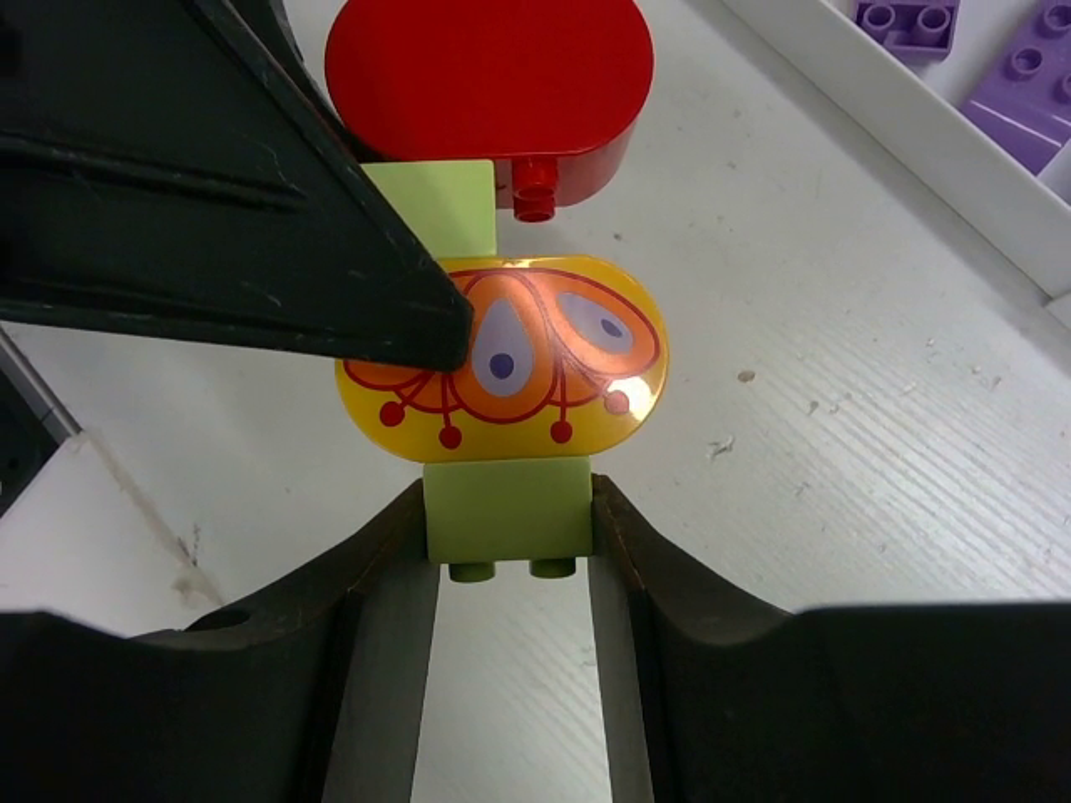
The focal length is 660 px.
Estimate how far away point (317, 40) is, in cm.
28.6
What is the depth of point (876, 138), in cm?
22.9
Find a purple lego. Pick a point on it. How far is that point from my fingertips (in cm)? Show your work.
Where the fingertips would meet: at (515, 491), depth ≈ 14.9 cm
Purple lego: at (912, 29), depth ≈ 21.6 cm
Ahead = object depth − fingertip depth = 21.6 − 14.9 = 6.7 cm
Right of the fingertips ≈ 12.9 cm
Down from the fingertips ≈ -14.4 cm
Total distance = √(ahead² + right² + down²) = √(6.7² + 12.9² + (-14.4)²) = 20.5 cm
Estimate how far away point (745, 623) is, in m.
0.07
